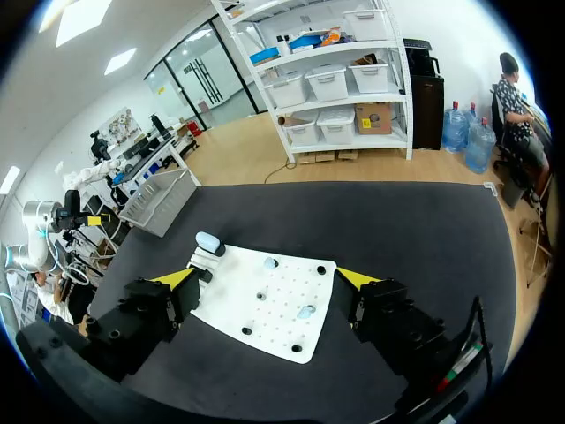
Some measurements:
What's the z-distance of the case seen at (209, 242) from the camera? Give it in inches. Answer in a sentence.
In camera coordinates, the case seen at (209, 242) has a depth of 12.7 inches.

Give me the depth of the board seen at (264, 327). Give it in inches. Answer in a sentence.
The distance between the camera and the board seen at (264, 327) comes out to 9.0 inches.

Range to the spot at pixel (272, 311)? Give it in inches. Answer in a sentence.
From where the picture was taken, the spot at pixel (272, 311) is about 9.6 inches away.

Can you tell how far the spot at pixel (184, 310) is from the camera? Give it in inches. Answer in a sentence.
The distance between the camera and the spot at pixel (184, 310) comes out to 3.0 inches.

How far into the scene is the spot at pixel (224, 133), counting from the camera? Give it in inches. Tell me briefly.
The spot at pixel (224, 133) sits 131.3 inches from the camera.

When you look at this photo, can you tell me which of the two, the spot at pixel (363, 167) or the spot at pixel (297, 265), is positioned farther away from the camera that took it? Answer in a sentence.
Between the spot at pixel (363, 167) and the spot at pixel (297, 265), the one lying at greater depth is the spot at pixel (363, 167).

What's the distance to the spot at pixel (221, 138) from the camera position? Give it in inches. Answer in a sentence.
The spot at pixel (221, 138) has a depth from the camera of 126.8 inches.

